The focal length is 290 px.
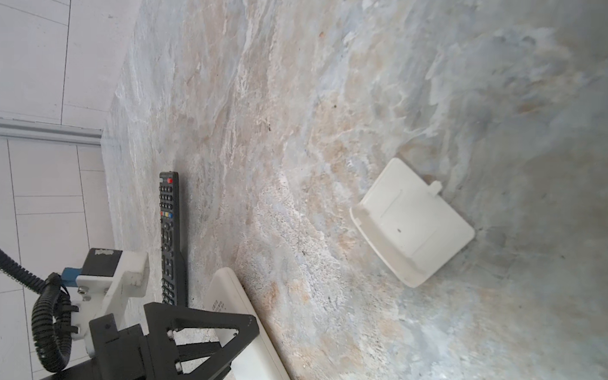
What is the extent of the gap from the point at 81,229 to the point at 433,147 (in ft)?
2.56

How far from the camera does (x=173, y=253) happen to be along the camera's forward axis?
1.033 feet

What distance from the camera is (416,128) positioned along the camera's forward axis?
141 mm

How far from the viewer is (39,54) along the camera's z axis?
49.7 cm

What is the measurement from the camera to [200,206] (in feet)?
1.00

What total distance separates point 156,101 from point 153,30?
80mm

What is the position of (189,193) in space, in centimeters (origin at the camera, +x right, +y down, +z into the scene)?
(-13.1, 0.6, 32.4)

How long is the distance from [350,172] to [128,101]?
0.47 meters

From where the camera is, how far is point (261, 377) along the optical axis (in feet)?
0.64

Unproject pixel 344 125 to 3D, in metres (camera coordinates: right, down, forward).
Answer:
(0.022, -0.032, 0.170)

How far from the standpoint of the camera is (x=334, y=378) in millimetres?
170

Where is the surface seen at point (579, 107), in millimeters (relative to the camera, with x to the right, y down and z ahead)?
(88, -23, 103)

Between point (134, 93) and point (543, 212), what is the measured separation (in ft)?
1.71

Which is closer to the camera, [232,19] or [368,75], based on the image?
[368,75]

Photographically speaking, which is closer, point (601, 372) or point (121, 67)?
point (601, 372)

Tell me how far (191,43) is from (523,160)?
306 millimetres

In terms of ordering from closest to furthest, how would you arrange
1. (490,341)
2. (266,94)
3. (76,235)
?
(490,341) < (266,94) < (76,235)

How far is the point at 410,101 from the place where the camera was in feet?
0.47

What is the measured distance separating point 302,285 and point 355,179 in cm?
7.8

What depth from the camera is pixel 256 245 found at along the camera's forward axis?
0.754ft

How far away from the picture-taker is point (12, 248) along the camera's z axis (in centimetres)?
55.9

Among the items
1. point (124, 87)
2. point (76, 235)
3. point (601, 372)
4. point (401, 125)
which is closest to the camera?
point (601, 372)

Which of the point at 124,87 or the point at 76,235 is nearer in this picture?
the point at 124,87
